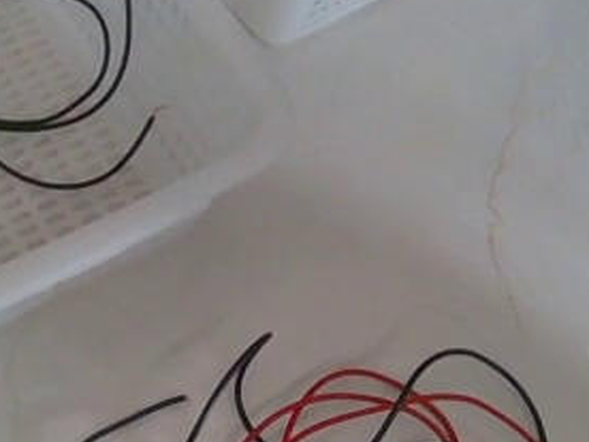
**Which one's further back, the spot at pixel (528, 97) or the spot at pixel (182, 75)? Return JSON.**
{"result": "spot at pixel (528, 97)"}

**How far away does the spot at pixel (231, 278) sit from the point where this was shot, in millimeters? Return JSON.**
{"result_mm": 444}

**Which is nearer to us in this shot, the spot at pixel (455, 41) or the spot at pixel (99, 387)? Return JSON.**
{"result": "spot at pixel (99, 387)"}

